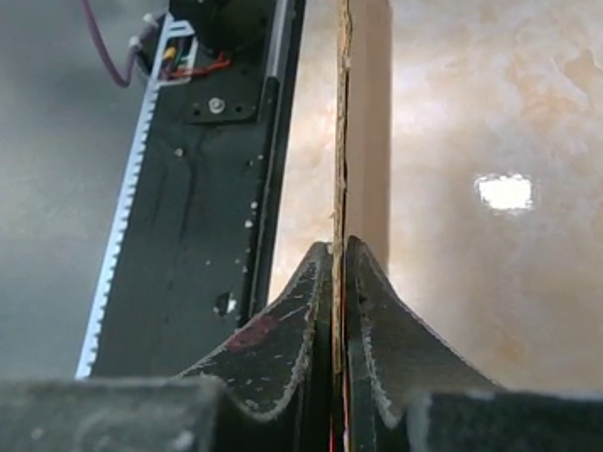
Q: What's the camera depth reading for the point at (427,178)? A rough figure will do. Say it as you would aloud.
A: fifty-one centimetres
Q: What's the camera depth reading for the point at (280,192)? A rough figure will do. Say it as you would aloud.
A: fifty-five centimetres
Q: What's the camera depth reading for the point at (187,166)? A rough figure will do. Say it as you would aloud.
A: fifty-eight centimetres
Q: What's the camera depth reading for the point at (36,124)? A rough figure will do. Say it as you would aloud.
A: sixty-six centimetres
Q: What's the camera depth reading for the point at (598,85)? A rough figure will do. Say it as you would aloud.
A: forty-nine centimetres
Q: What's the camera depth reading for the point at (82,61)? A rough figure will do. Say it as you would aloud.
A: sixty-seven centimetres
